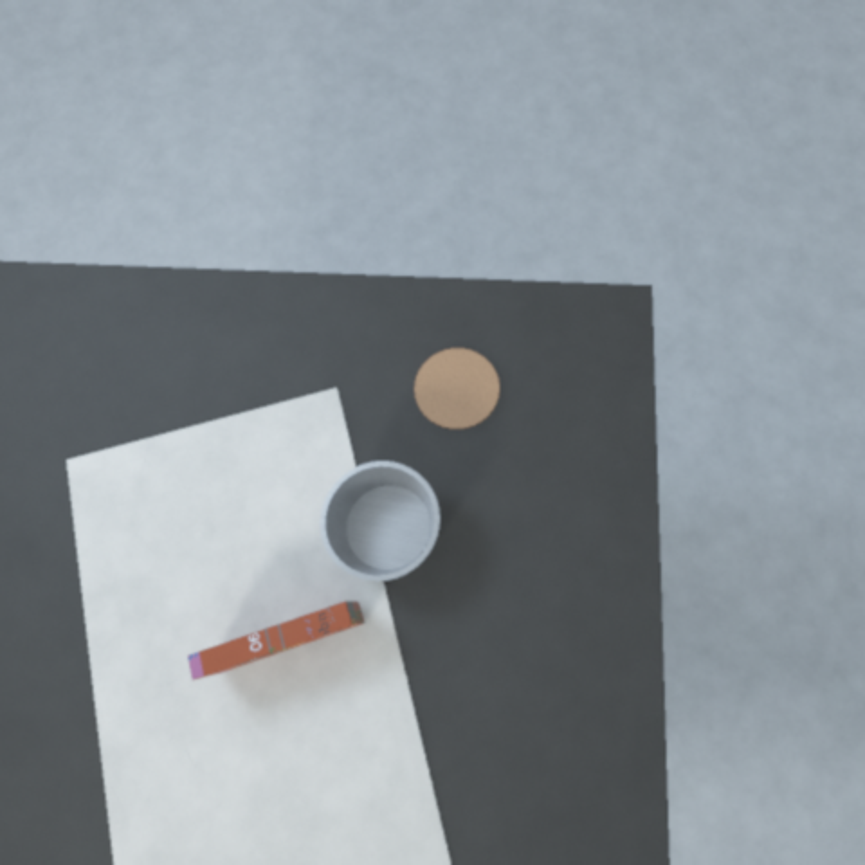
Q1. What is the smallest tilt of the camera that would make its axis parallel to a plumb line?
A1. About 16°

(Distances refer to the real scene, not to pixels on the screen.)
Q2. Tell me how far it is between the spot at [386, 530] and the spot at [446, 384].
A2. About 16.3 cm

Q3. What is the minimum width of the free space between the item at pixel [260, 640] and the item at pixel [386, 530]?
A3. About 2.2 cm

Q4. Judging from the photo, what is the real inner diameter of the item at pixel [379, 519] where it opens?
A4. About 9.9 cm

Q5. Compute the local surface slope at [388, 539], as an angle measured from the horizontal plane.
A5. About 0°

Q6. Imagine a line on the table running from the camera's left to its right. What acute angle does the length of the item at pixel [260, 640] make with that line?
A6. About 17°

